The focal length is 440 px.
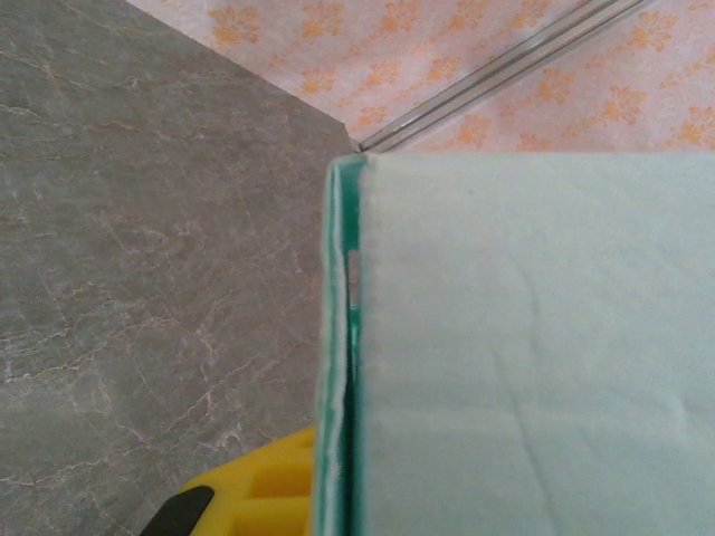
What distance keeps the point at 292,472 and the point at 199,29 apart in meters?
0.468

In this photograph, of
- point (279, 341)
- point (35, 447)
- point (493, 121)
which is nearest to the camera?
point (35, 447)

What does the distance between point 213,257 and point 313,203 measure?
18.4 cm

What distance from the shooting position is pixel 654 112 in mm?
551

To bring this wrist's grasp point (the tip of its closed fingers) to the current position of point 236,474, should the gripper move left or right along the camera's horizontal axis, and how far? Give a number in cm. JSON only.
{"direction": "left", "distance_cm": 1.9}

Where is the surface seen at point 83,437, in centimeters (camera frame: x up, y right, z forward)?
(-8.7, -13.8, 22.4)

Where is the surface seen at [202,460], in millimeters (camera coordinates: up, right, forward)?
(-120, -94, 274)

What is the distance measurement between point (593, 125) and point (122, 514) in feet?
2.155

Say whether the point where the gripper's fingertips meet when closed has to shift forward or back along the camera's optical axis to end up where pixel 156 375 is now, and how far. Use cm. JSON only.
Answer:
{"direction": "forward", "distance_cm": 17.6}

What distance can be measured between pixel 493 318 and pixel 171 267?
286 mm

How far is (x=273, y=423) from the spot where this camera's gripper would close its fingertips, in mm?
260

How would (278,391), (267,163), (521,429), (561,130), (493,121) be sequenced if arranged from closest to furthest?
(521,429) → (278,391) → (267,163) → (561,130) → (493,121)

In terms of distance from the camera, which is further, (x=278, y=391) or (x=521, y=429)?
(x=278, y=391)

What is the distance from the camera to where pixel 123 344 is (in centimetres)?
26.0

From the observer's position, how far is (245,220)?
39.6 centimetres

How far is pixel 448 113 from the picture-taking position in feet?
2.238

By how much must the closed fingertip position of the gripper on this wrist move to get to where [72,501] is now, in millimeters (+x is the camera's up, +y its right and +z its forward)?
(-78, -136, 116)

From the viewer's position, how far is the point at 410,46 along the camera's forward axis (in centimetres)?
55.4

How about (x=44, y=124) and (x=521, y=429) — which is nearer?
(x=521, y=429)

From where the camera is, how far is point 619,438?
2.23 inches

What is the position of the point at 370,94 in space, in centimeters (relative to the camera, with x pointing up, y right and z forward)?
(24.9, 2.6, 62.5)

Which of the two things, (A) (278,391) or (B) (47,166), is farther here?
(A) (278,391)

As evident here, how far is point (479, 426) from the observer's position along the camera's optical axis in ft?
0.194

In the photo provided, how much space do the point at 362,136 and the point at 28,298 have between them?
58.8 centimetres

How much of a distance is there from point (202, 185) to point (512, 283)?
34.2 cm

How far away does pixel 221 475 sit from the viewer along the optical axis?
0.070 metres

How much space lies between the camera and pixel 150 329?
0.278 m
